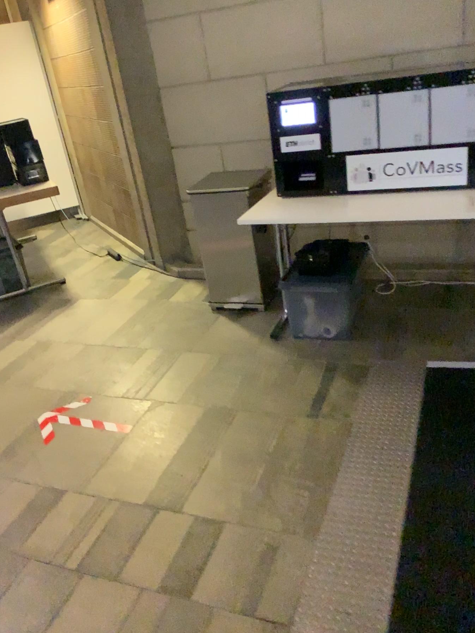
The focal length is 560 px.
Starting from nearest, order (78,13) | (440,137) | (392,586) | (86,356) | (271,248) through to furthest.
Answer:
1. (392,586)
2. (440,137)
3. (86,356)
4. (271,248)
5. (78,13)

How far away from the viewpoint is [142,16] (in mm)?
3566

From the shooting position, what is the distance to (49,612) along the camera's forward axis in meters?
1.72

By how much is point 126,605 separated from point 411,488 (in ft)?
3.26

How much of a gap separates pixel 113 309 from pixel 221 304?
0.77 meters

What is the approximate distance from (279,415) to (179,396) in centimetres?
52

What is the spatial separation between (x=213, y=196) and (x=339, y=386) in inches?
52.3

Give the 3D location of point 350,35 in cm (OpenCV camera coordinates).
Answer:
(65, -163, 319)

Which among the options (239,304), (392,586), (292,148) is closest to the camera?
(392,586)

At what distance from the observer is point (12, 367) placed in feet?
10.4

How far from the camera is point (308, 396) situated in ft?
8.30

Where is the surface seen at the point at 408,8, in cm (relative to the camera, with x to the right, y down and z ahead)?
(94, -169, 303)

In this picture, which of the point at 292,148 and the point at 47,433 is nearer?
the point at 47,433

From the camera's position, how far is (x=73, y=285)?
4234 mm

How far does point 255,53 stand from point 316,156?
1.12 meters

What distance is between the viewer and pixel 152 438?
2.42 m

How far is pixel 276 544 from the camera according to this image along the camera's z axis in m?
1.83

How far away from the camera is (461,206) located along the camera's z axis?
2.46m

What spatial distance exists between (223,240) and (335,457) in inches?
61.4

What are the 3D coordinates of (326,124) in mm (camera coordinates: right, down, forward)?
(429, -920, 2658)

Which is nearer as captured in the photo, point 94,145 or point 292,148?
point 292,148

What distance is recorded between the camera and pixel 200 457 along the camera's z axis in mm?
2265
